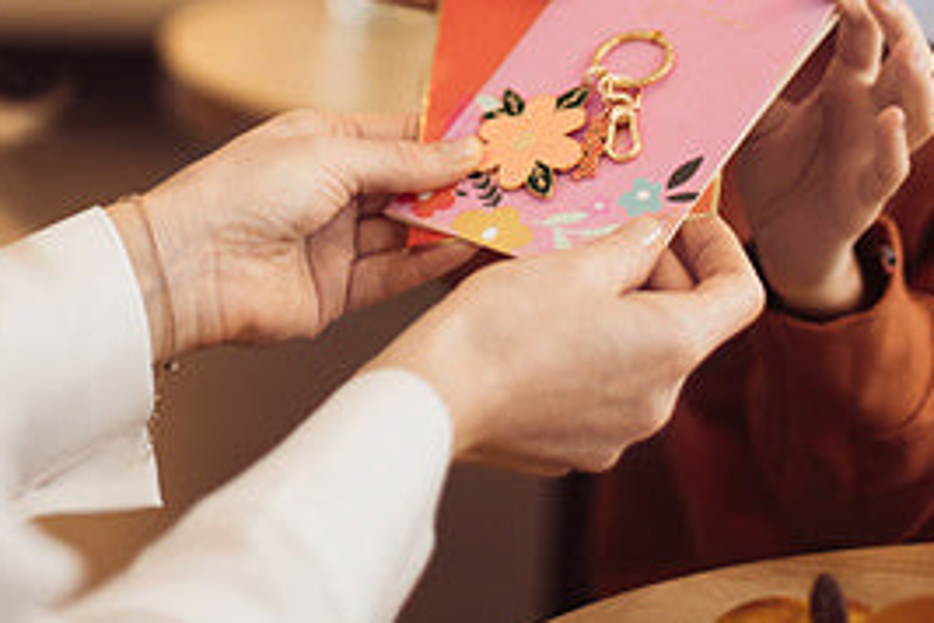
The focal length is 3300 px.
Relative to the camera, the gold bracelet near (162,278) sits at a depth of 3.9 feet.
